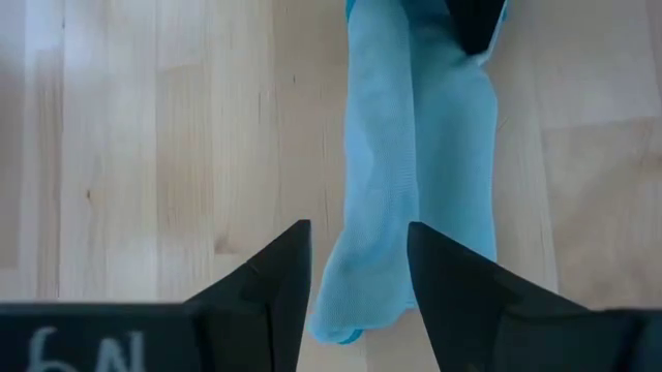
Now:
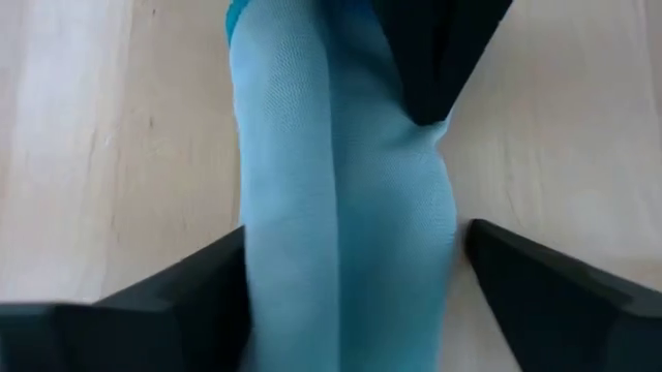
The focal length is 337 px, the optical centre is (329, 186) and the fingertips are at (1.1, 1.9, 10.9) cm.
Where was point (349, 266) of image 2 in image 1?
[423, 153]
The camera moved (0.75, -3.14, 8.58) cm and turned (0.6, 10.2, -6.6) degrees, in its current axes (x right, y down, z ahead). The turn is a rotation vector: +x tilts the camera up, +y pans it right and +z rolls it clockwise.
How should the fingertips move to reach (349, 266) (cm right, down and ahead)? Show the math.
In image 1: (423, 153)
Lens distortion: small
Corrected for the turn = (423, 153) rotated by (-0.6, -10.2, 6.6) degrees = (364, 165)
Shift in y = 165 - 266 = -101 px
Pixels from centre = 165 - 186 = -21 px
Depth = (focal length * move down - pixels from centre * move ahead) / shift = (337 * (-3.14) - (-21) * 8.58) / (-101) = (-1058.18 - (-180.18)) / (-101) = -878 / (-101) = 8.7 cm
Right of the camera = (x - centre x) * depth / focal length = (349 - 329) * 8.7 / 337 = 0.5 cm
Down from the camera = (y - centre y) * depth / focal length = (266 - 186) * 8.7 / 337 = 2.1 cm
Offset = (right, down, depth) - fingertips = (0.5, 2.1, 8.7) - (1.1, 1.9, 10.9) = (-0.6, 0.2, -2.2) cm
Between the fingers? yes
